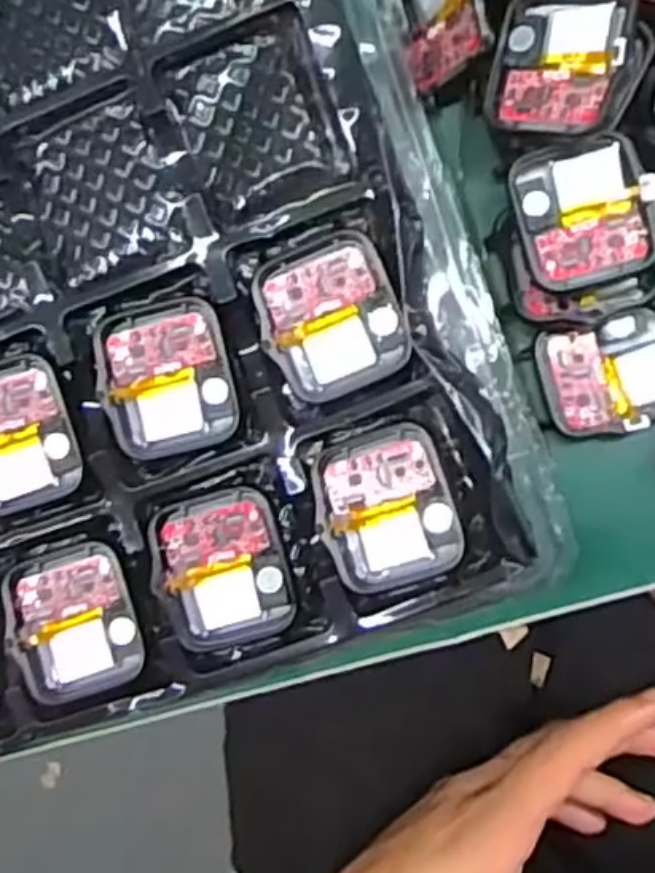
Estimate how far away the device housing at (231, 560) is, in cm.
26.1
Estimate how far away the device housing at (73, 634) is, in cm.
26.9
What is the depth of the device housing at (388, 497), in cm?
25.5
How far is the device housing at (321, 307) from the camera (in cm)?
26.0
